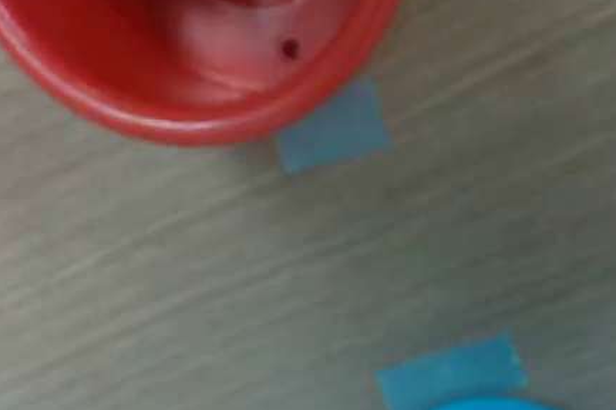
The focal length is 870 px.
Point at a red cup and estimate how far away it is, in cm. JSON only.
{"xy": [165, 61], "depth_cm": 23.2}
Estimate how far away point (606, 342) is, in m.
0.260
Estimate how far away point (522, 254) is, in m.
0.255
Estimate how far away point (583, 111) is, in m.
0.241
